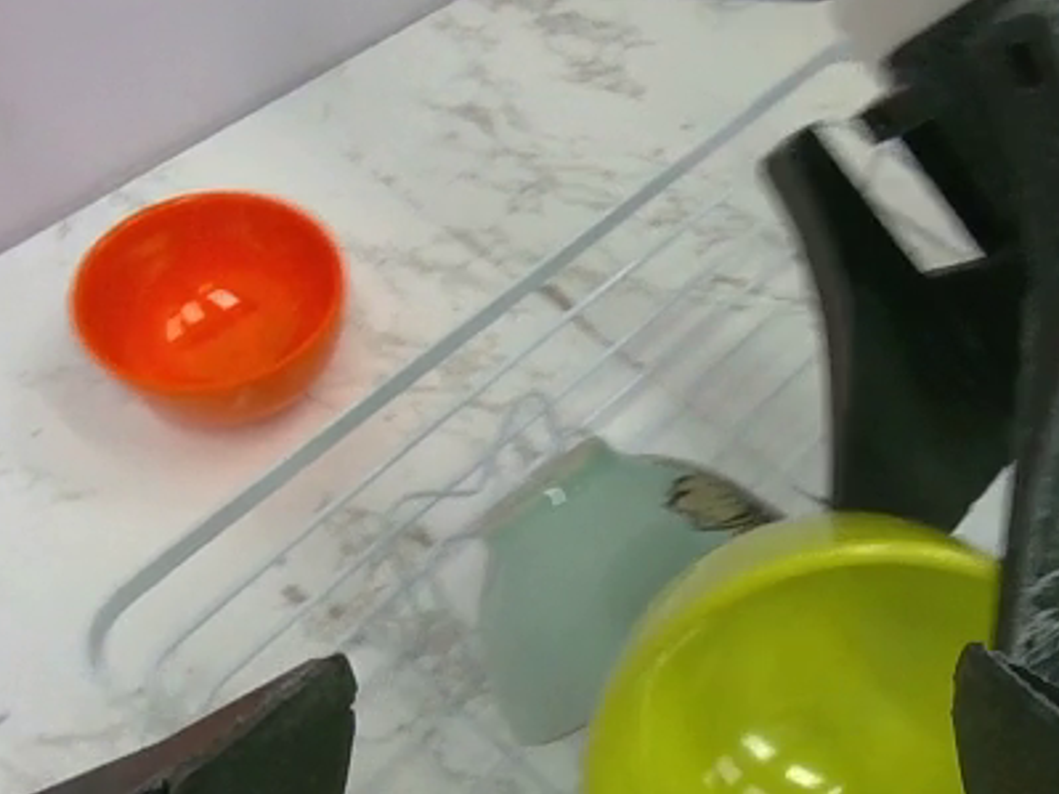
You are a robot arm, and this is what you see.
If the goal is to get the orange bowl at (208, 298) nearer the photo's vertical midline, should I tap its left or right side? left
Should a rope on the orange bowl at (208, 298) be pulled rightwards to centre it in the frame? yes
